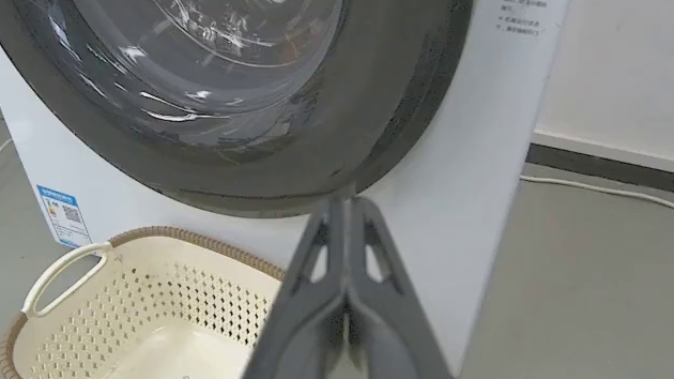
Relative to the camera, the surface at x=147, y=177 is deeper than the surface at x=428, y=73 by 7.4 in.
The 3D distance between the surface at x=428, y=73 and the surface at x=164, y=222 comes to 16.5 in.
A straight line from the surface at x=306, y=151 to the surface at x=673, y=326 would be 24.0 in long.
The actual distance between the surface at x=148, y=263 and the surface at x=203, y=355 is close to 5.4 in.
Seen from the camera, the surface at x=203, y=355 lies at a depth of 26.3 in.
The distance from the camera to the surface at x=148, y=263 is 25.6 in.
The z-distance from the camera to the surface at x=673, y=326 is 28.6 in.
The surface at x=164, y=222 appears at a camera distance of 25.8 in.
